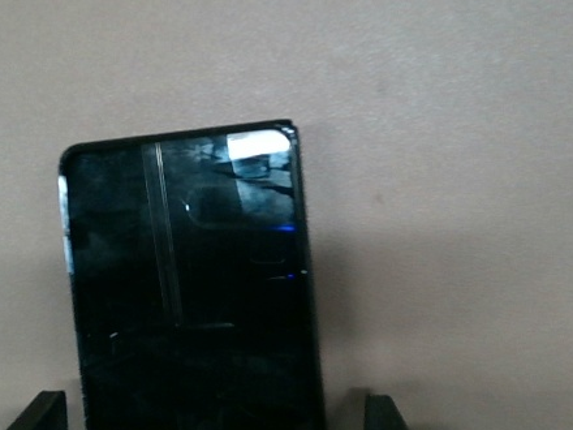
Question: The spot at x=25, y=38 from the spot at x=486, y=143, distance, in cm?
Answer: 14.3 cm.

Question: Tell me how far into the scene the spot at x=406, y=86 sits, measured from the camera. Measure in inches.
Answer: 5.9 in.

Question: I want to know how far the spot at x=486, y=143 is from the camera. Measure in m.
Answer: 0.151 m.

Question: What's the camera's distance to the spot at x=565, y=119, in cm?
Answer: 15.0 cm.

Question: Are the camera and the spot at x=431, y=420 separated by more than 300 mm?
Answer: No.

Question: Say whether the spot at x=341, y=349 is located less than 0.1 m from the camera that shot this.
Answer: No.

